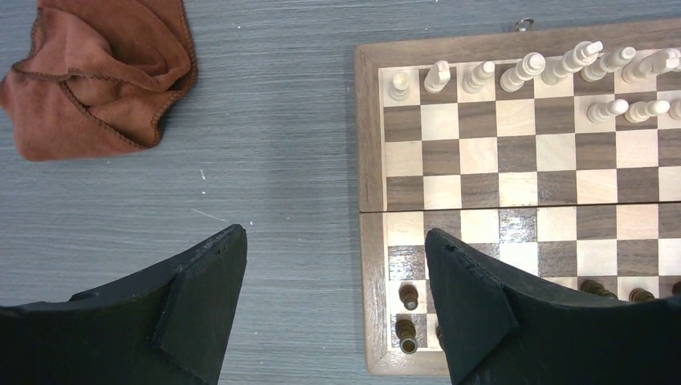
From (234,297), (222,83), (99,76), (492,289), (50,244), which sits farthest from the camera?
(50,244)

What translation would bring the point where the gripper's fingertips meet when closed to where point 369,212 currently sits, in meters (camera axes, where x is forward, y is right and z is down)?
(0.148, 0.027, -0.003)

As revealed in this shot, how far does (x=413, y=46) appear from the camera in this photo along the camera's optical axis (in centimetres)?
28.9

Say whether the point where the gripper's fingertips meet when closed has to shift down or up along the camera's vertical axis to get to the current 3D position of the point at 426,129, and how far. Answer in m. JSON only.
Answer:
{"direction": "up", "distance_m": 0.072}

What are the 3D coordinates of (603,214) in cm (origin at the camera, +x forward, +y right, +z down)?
(27.7, 21.2, 1.6)

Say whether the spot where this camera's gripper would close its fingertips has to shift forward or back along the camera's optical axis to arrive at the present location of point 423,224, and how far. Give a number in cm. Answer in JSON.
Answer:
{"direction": "forward", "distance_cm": 14.3}

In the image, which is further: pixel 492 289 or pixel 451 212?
pixel 451 212

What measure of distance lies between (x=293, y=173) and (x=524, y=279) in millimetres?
261

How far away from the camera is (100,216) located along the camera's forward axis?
0.35m

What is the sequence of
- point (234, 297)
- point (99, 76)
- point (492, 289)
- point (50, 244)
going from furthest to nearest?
point (50, 244), point (99, 76), point (234, 297), point (492, 289)

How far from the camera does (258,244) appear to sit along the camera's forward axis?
13.12 inches

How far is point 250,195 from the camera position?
0.33m

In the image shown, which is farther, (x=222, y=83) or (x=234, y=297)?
(x=222, y=83)

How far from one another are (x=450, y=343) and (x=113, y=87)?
322mm

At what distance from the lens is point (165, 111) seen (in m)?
0.31

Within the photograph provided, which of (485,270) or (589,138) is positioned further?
(589,138)

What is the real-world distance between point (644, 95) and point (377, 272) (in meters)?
0.26

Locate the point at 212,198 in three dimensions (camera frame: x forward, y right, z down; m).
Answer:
(0.336, -0.124, 0.004)

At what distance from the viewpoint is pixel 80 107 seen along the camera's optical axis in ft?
0.99

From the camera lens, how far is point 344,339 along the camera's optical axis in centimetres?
32.8

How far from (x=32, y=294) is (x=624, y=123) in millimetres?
579

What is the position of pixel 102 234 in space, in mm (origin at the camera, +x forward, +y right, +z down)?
(349, -242, 41)

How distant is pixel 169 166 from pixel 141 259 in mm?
98

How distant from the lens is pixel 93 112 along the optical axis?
0.30 metres

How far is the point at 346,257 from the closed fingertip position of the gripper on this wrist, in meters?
0.18

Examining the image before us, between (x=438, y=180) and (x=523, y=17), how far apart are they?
16.6cm

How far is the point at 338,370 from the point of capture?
1.080 feet
